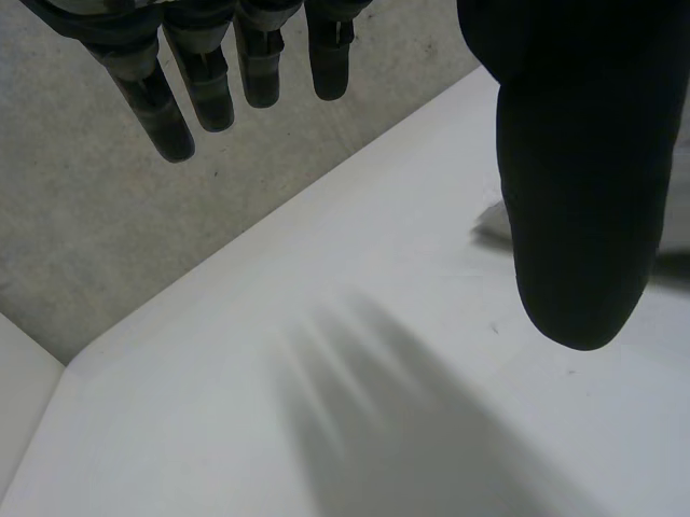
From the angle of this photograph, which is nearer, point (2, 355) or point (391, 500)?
point (391, 500)

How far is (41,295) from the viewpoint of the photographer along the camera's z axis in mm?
608

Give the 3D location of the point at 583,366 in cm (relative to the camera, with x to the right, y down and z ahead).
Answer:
(11.4, 5.0, 20.1)

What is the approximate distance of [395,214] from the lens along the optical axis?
0.444m

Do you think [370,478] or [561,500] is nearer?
[561,500]

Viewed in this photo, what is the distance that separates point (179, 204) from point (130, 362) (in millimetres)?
251

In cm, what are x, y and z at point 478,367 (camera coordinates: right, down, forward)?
(7.3, 5.8, 23.2)

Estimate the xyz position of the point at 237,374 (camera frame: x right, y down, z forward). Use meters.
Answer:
(-0.092, 0.096, 0.360)

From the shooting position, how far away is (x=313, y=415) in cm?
27.0

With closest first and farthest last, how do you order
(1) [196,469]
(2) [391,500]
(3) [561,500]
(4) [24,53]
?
(3) [561,500] → (2) [391,500] → (1) [196,469] → (4) [24,53]

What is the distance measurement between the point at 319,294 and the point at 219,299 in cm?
17.8

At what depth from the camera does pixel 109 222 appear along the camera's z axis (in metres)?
0.614

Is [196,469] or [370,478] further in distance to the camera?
[196,469]

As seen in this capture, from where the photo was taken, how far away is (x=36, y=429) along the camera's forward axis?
0.489 meters

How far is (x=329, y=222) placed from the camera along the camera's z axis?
0.528 metres

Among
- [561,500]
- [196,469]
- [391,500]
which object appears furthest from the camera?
[196,469]

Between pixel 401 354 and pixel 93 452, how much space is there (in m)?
0.303

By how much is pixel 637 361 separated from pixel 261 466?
0.691ft

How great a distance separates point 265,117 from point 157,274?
0.295 m

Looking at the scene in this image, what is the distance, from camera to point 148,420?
1.224 ft

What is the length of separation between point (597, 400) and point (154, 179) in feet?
2.015

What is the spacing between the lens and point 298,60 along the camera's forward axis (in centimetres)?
64.9

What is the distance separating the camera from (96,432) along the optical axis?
407 millimetres
